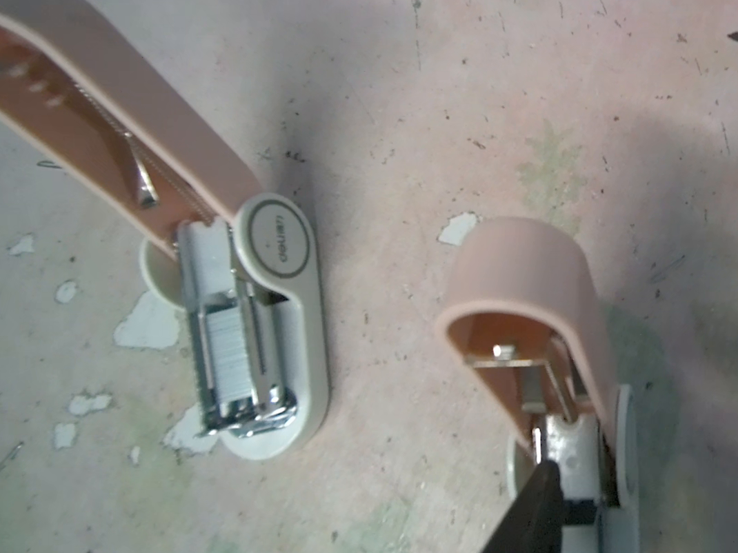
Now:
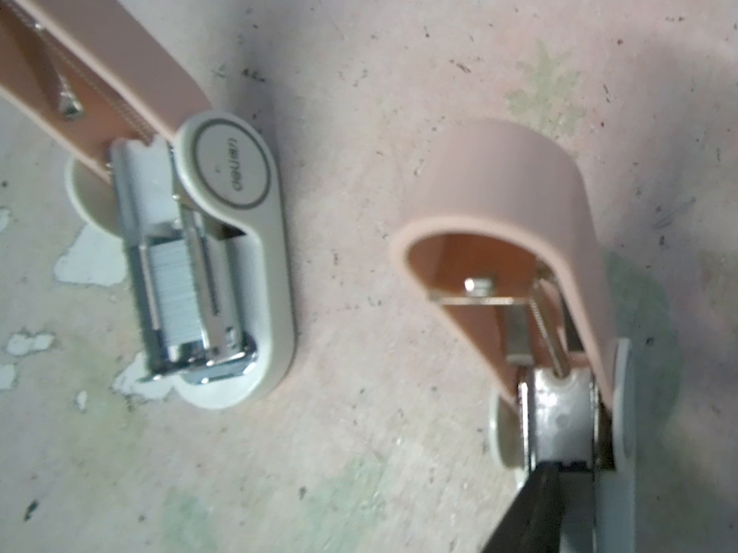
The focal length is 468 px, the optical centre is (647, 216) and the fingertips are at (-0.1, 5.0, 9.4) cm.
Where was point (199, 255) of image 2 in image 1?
[250, 321]
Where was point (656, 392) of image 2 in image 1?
[655, 433]
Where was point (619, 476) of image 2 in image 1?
[624, 513]
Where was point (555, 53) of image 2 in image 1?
[559, 130]
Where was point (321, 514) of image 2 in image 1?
out of view
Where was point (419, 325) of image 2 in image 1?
[441, 377]
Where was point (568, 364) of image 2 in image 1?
[576, 410]
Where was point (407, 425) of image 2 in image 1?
[430, 470]
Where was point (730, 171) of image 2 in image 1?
[716, 229]
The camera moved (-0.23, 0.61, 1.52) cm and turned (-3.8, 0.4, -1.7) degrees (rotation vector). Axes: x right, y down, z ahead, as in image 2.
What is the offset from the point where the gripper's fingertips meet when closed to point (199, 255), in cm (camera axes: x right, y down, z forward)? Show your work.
In image 1: (250, 321)
Lens distortion: small
With the camera's turn undone = (250, 321) rotated by (3.8, -0.4, 1.7) degrees = (247, 278)
Shift in x = 247 - 199 = 48 px
Pixels from centre = 247 - 647 = -400 px
Depth = (focal length * move right - pixels from centre * move ahead) / shift = (468 * (-0.23) - (-400) * 1.52) / 48 = (-107.64 - (-608)) / 48 = 500.36 / 48 = 10.4 cm
Right of the camera = (x - centre x) * depth / focal length = (199 - 647) * 10.4 / 468 = -10.0 cm
Down from the camera = (y - centre y) * depth / focal length = (255 - 216) * 10.4 / 468 = 0.9 cm
Offset = (right, down, depth) - fingertips = (-10.0, 0.9, 10.4) - (-0.1, 5.0, 9.4) = (-9.9, -4.1, 1.0) cm
Between the fingers? no
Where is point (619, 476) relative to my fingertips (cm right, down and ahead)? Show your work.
In image 1: (624, 513)
Lens distortion: small
With the camera's turn undone = (624, 513) rotated by (3.8, -0.4, 1.7) degrees = (614, 470)
Shift in y = 470 - 476 = -6 px, too small to triangulate
Estimated depth ≈ 10.2 cm
Right of the camera ≈ -0.6 cm
Down from the camera ≈ 5.3 cm
Offset = (right, down, depth) - fingertips = (-0.6, 5.3, 10.2) - (-0.1, 5.0, 9.4) = (-0.5, 0.3, 0.8) cm
Between the fingers? maybe
